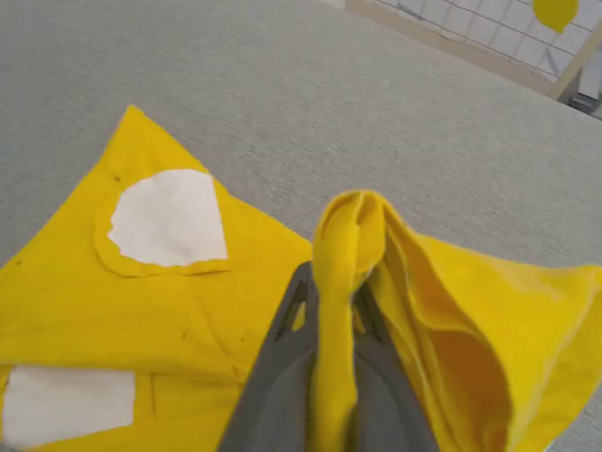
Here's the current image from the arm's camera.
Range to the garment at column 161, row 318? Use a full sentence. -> Measured from the camera, the garment at column 161, row 318 is 23.1 centimeters away.
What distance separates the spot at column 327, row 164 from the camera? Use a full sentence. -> Relative to the camera, the spot at column 327, row 164 sits at a depth of 30.2 centimeters.
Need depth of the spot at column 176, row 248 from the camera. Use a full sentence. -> The distance between the camera and the spot at column 176, row 248 comes out to 25.2 centimeters.
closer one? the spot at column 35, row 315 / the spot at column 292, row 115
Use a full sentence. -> For the spot at column 35, row 315 versus the spot at column 292, row 115, closer to the camera is the spot at column 35, row 315.
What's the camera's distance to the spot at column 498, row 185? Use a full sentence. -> Relative to the camera, the spot at column 498, row 185 sits at a depth of 30.6 centimeters.
